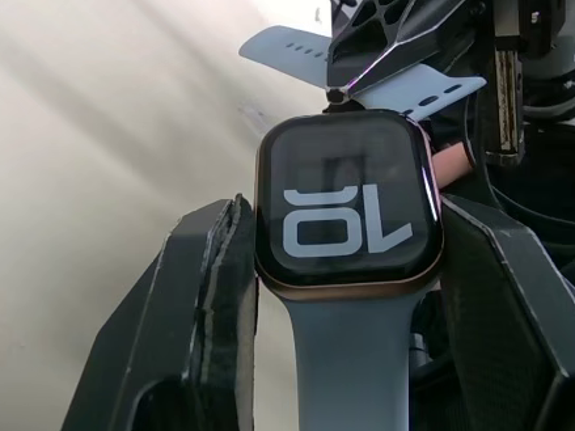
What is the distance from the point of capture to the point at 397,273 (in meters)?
0.087

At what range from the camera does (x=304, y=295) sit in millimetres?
89

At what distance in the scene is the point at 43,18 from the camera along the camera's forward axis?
192mm

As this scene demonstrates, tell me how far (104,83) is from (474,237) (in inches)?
6.50

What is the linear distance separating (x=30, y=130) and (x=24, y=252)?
0.044 m

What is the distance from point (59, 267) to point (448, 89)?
11.2 cm

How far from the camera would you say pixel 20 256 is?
0.451ft

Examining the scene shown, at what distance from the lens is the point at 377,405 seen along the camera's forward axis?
9.4 cm

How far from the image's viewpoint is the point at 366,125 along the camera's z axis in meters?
0.107

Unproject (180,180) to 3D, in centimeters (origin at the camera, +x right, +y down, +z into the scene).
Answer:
(-4.2, -1.4, 20.4)

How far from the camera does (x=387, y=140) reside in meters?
0.104

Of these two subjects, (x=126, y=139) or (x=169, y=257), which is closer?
(x=169, y=257)

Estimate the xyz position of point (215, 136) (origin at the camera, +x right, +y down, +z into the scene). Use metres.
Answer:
(-0.034, -0.036, 0.240)

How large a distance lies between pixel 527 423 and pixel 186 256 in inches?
1.91

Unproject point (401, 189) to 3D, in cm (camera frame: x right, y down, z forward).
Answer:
(2.1, -0.5, 9.7)

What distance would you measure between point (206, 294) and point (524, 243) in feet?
0.150

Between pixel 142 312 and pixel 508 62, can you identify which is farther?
pixel 508 62

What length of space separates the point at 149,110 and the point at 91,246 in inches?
2.99

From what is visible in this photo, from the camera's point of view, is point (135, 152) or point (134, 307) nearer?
point (134, 307)

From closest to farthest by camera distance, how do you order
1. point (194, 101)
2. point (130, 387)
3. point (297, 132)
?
point (130, 387) → point (297, 132) → point (194, 101)

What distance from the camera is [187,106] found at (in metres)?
0.236

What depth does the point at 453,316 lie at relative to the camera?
8.9 cm

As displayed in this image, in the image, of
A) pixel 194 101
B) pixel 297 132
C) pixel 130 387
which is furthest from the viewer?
pixel 194 101
